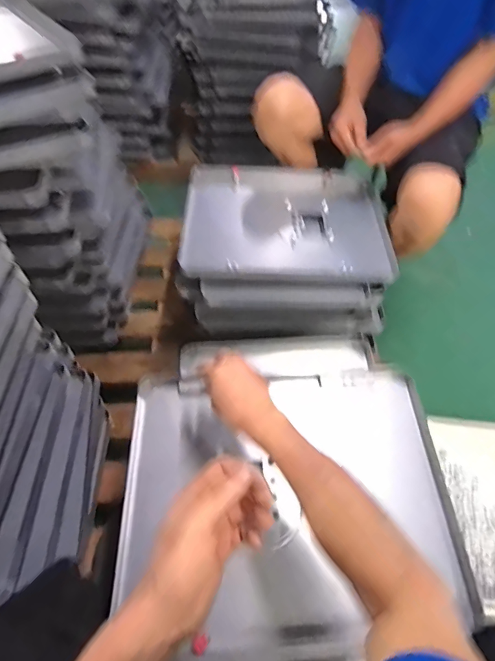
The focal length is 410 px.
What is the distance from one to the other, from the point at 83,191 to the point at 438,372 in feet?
4.268

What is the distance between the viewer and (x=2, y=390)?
0.572 metres

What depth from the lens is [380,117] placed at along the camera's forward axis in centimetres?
100.9

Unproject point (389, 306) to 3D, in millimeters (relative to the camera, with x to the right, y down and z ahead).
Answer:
(587, -105, 1667)

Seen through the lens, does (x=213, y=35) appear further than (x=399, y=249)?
Yes

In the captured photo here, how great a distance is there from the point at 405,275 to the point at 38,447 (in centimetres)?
144.5

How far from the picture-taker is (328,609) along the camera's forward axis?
21.61 inches

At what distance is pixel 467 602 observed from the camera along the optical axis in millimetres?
560

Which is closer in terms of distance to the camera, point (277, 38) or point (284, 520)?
point (284, 520)

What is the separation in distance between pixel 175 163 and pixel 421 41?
0.871 meters

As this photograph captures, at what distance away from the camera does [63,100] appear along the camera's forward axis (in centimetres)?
66.3

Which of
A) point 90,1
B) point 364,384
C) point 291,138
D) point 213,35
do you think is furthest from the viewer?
point 213,35

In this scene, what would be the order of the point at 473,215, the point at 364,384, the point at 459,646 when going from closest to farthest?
the point at 459,646, the point at 364,384, the point at 473,215

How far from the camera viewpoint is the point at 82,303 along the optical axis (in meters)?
0.959

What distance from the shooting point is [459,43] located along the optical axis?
830 mm

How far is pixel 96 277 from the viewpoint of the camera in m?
0.975

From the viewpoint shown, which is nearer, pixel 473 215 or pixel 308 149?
pixel 308 149

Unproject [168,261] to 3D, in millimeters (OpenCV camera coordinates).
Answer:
(-230, -208, 1209)

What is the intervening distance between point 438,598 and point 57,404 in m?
0.635

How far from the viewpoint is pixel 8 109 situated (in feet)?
2.047

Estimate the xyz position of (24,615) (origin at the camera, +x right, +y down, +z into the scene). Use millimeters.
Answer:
(-218, 277, 447)

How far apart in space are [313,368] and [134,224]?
2.289 feet

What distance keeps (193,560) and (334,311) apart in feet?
2.039
